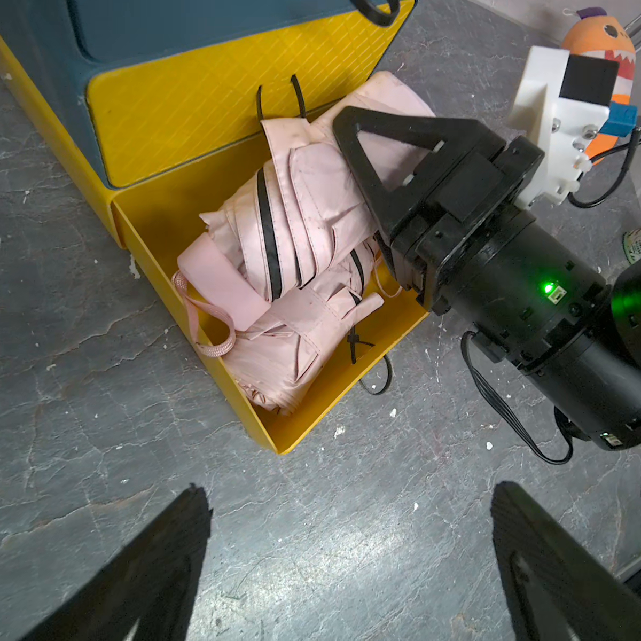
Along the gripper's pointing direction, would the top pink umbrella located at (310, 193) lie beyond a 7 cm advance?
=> yes
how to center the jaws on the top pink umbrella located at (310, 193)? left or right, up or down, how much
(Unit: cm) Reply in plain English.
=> In the plane perpendicular to the gripper's axis, the tool must move to align with the top pink umbrella located at (310, 193) by 2.0 cm left and 5.4 cm up.
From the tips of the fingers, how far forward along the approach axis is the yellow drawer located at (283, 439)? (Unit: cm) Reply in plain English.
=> In the pointing direction, the distance still to close between the jaws and the yellow drawer located at (283, 439) is 8.8 cm.
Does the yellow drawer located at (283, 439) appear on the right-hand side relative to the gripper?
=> no
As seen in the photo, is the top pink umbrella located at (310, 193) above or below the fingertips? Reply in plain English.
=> The top pink umbrella located at (310, 193) appears above the fingertips in the photo.
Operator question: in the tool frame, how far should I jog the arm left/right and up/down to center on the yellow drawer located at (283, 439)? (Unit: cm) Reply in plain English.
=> In the tool frame, pointing the fingers straight at the yellow drawer located at (283, 439) calls for a shift of 3.8 cm left and 6.8 cm down.
